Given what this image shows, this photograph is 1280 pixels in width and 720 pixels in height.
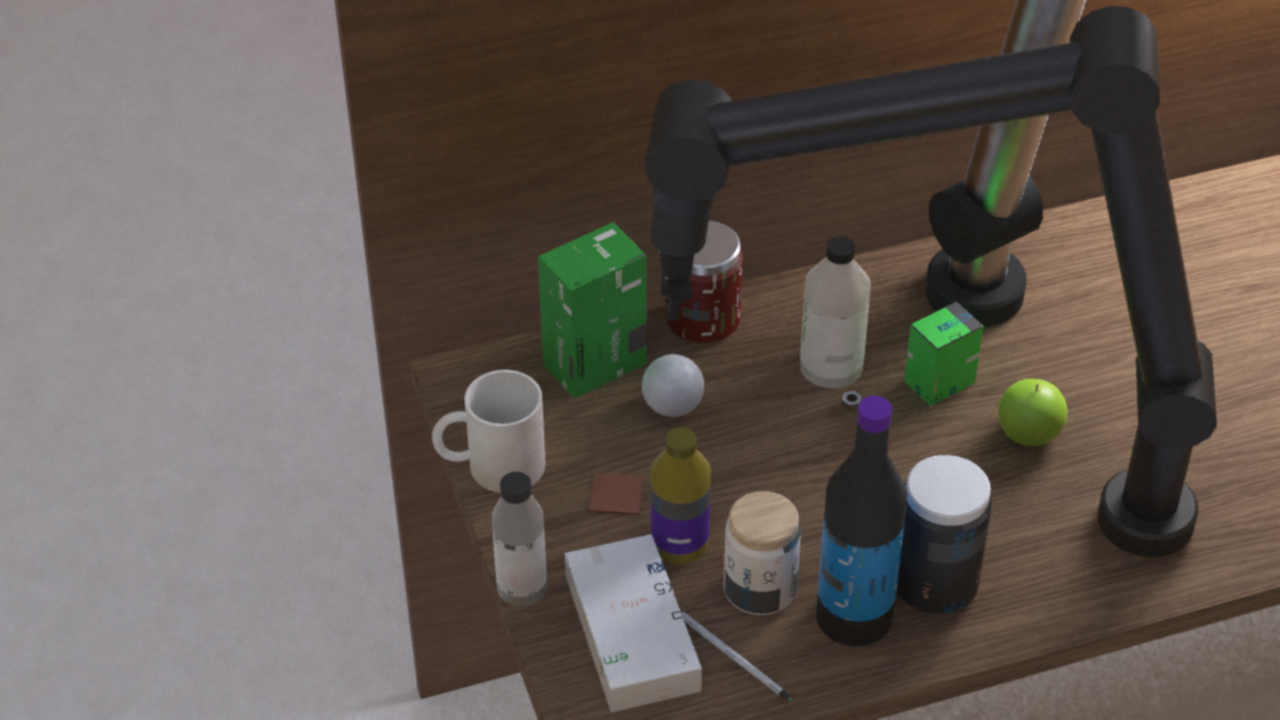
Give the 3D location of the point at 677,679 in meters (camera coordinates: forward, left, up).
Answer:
(2.199, -0.036, -0.305)

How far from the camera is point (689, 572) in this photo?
2329 millimetres

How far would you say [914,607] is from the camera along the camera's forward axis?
90.07 inches

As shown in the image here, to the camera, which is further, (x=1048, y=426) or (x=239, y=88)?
(x=239, y=88)

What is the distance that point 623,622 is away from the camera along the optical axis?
223.6 centimetres

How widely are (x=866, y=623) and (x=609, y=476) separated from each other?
0.336 meters

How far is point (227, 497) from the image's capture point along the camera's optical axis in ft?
11.323

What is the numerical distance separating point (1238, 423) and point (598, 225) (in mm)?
754

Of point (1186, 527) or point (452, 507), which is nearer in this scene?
point (1186, 527)

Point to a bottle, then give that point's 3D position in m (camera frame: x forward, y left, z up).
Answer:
(519, 542), at (2.229, 0.117, -0.177)

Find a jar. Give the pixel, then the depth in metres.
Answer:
(761, 553), 2.220 metres

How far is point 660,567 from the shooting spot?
2.284 meters

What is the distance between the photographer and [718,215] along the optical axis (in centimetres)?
272.9

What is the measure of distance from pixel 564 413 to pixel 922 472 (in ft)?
1.452

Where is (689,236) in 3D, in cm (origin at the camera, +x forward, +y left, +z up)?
(213.0, -4.6, 11.4)

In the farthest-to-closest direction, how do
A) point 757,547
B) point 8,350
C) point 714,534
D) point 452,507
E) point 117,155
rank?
point 117,155, point 8,350, point 452,507, point 714,534, point 757,547

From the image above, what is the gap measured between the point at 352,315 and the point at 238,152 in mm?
469

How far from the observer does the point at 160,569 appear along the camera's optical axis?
3.354 metres

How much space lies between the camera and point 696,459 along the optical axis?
2.258m
